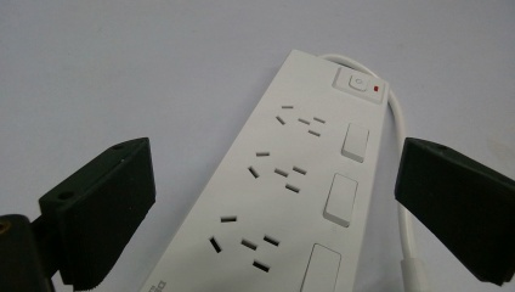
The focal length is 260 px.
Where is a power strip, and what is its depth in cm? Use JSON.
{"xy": [269, 237], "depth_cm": 12.9}
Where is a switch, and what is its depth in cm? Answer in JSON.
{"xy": [338, 207], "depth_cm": 14.2}
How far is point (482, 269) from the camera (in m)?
0.068
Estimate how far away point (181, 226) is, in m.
0.128
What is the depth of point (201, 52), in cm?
24.8
